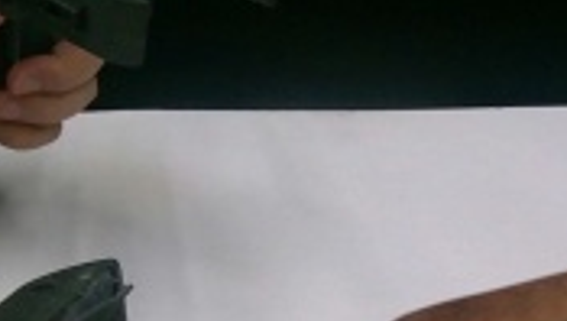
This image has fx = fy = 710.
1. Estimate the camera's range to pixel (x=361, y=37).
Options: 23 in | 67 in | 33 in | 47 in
33 in
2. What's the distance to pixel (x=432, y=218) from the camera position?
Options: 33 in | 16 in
16 in
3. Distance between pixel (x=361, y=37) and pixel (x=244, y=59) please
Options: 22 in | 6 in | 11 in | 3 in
6 in
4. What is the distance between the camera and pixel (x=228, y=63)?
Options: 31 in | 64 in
31 in
